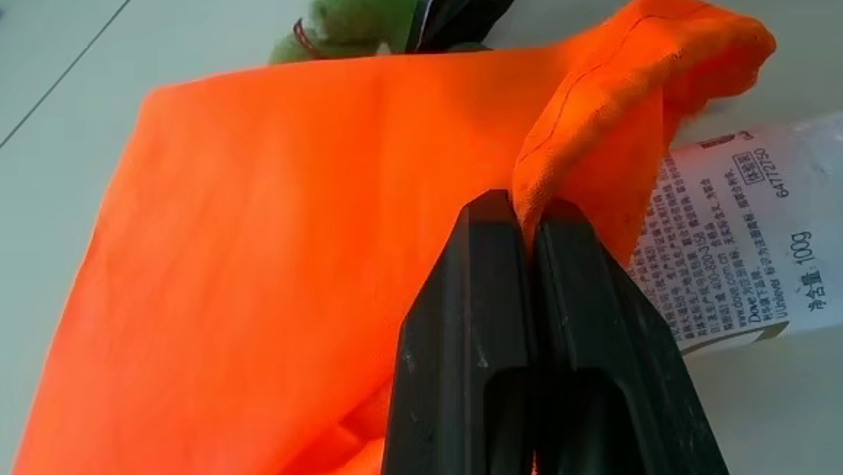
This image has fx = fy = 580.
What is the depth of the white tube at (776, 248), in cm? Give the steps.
Actual size ≈ 4.3 cm
Opposite edges: (752, 129), (794, 333)
Size in pixels = √((794 - 752)² + (333 - 129)²) = 208 px
Distance from the camera = focal length · actual size / size in pixels = 580 · 4.3 / 208 = 12.0 cm
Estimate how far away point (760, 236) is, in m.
0.114
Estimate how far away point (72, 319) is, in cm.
14.4
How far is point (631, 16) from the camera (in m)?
0.111
